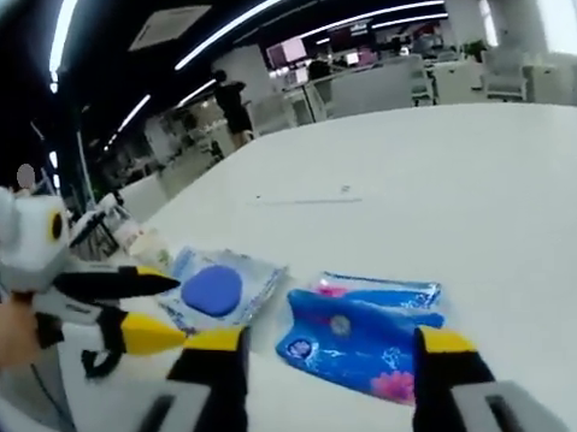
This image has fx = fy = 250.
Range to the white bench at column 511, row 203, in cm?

It's roughly 22.8 centimeters from the lens.

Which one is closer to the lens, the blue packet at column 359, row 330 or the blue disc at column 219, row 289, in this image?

The blue packet, I think.

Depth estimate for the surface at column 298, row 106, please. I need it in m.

It's 3.597 meters away.

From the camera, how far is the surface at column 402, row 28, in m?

3.546 meters or so.

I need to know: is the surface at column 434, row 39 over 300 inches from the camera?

no

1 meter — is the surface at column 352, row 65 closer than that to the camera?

no

